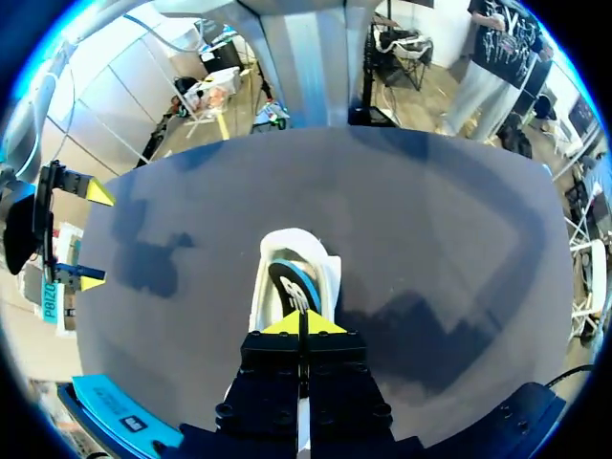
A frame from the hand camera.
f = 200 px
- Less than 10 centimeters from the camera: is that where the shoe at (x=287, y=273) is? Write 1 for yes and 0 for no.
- 0
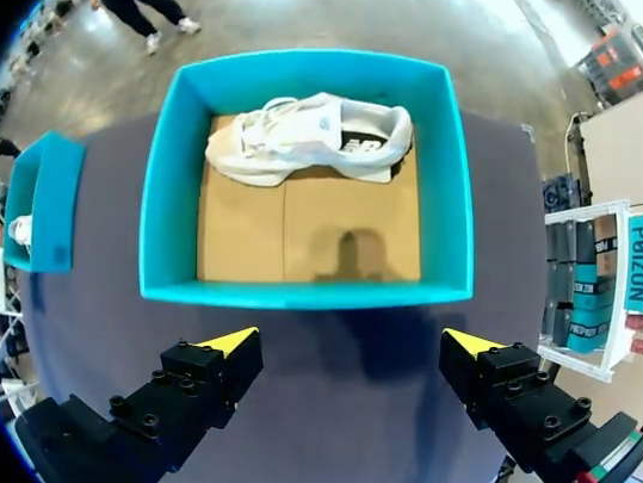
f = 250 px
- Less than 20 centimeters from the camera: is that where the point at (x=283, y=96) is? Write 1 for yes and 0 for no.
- 0
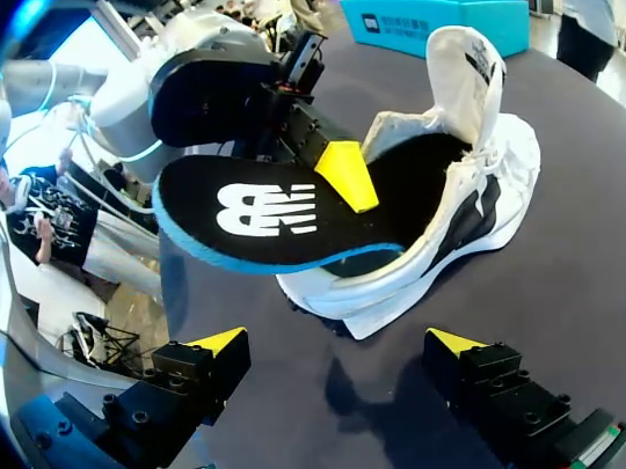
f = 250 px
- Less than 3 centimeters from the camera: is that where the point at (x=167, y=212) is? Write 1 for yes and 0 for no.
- 0
